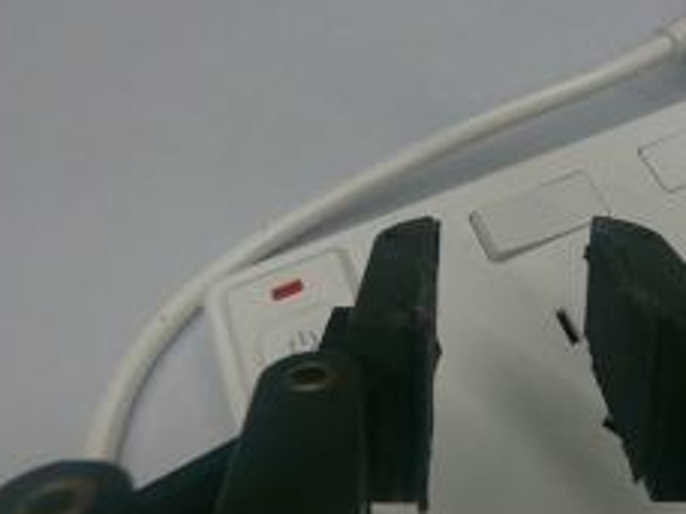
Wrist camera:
Of the spot at [308, 223] and the power switch located at [290, 326], which sits deeper in the scene?
the spot at [308, 223]
Check whether the distance from the camera to the spot at [85, 395] exceeds 9.4 in. Yes or no?
no
I want to know how far the spot at [485, 214] is from the camera.
about 5.6 in
what's the real distance the power switch located at [290, 326] to the spot at [115, 281]
about 2.7 in
Kindly provide the distance between the spot at [79, 253] and the spot at [308, 223].
about 2.6 in
Taking 4 in as the threshold, is the spot at [112, 311] beyond it from the camera? Yes or no?
yes
I need to know if the spot at [79, 253] is closer than 10 in to the camera. Yes or no?
yes
